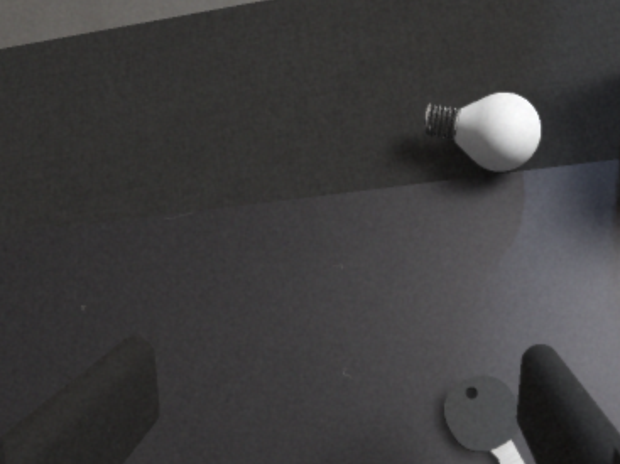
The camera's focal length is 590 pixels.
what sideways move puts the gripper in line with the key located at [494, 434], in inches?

right: 1.8

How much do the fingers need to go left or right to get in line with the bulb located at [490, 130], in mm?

right: 47

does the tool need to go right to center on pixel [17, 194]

no

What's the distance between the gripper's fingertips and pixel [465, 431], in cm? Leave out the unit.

6.4

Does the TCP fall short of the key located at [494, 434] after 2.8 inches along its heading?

no

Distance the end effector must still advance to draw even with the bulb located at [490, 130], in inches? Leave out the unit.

3.0

